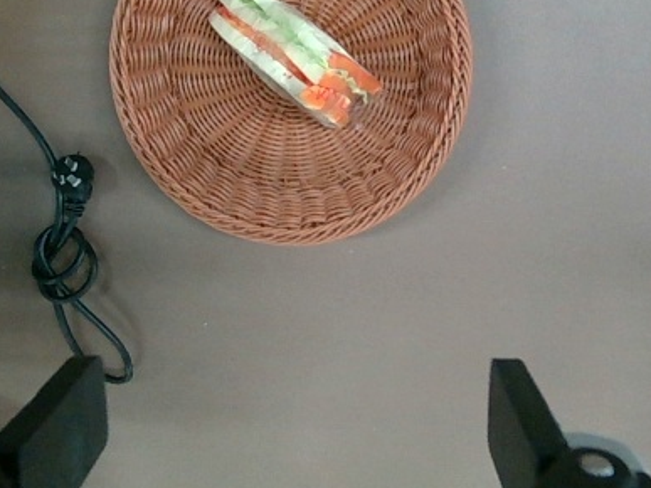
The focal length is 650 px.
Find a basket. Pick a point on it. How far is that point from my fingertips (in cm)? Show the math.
Where the fingertips would meet: pixel (302, 367), depth: about 16.3 cm
Basket: pixel (224, 145), depth: about 58.0 cm
Forward = object depth - fingertip depth = 58.0 - 16.3 = 41.7 cm
Right of the fingertips: about -10.0 cm
Down from the fingertips: about -6.4 cm
Total distance = sqrt(forward^2 + right^2 + down^2) = sqrt(41.7^2 + (-10.0)^2 + (-6.4)^2) = 43.4 cm
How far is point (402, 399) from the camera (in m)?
0.637
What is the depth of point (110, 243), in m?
0.614
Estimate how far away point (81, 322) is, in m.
0.628
